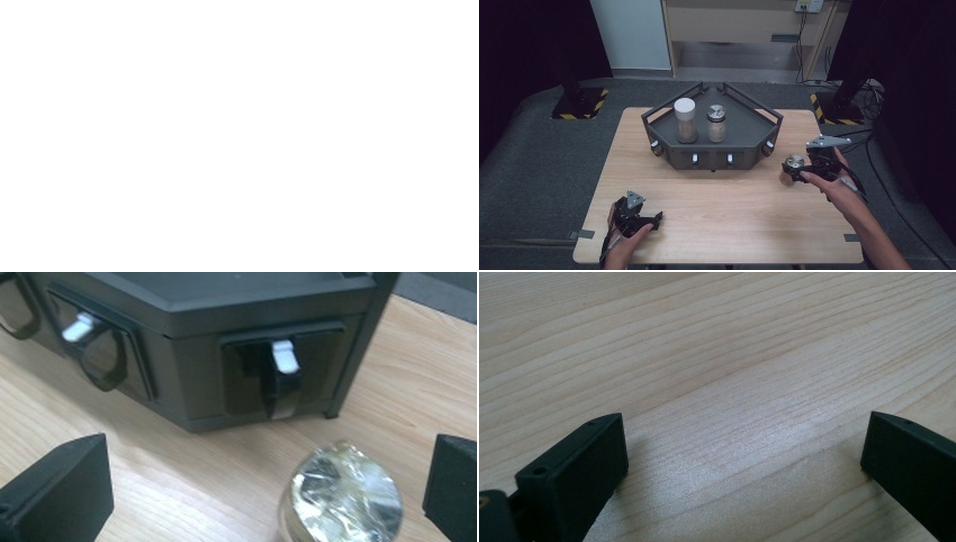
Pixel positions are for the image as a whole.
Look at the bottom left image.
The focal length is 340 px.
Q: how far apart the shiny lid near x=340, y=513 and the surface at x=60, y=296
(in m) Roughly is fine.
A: 0.21 meters.
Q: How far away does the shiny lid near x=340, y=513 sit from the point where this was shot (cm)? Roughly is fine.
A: 14 centimeters.
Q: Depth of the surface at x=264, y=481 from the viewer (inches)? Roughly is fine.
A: 10 inches.
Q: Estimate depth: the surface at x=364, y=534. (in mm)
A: 138 millimeters.
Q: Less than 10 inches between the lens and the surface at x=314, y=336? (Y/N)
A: Y.
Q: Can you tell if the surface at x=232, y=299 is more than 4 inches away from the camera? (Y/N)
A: Y.
